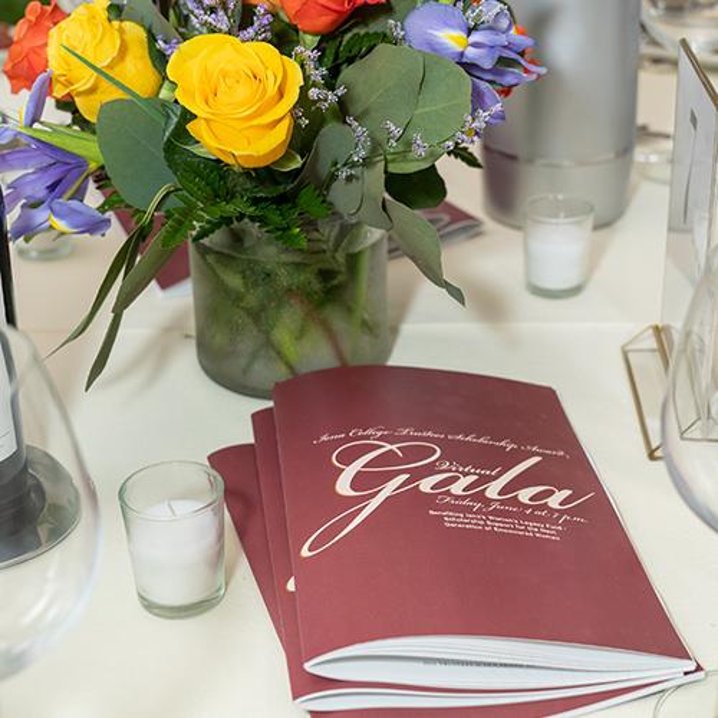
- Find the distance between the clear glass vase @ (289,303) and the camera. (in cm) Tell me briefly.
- Depth: 114.8 centimetres.
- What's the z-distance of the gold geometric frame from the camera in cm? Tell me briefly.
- 120.3 centimetres or so.
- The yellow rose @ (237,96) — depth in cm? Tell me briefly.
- About 100.6 centimetres.
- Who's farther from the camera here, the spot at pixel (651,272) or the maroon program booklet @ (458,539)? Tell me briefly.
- The spot at pixel (651,272) is the farther one.
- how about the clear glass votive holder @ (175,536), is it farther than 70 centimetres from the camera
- yes
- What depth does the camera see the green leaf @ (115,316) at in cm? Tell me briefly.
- Estimated at 110.3 centimetres.
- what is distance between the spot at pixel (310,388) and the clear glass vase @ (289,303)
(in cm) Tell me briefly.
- Somewhere around 5.1 centimetres.
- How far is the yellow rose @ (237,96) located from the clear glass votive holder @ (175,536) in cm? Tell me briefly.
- That's roughly 21.5 centimetres.
